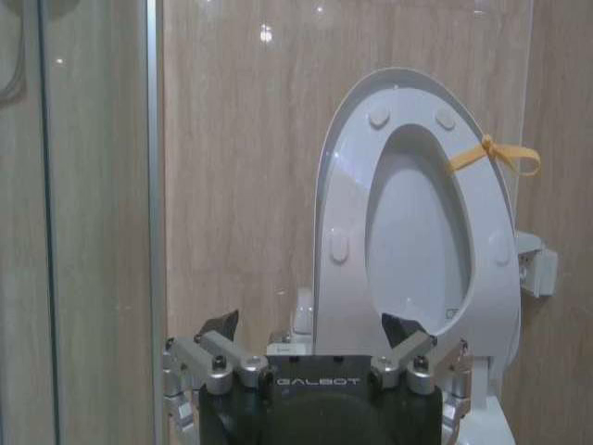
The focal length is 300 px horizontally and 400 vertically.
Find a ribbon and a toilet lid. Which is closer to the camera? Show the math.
Ribbon: pixel (505, 153), depth ≈ 53.4 cm
Toilet lid: pixel (412, 234), depth ≈ 59.3 cm
Depths: 53.4 < 59.3
Answer: ribbon
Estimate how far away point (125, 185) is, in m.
0.761
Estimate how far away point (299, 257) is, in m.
0.865
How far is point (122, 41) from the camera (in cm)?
75.4
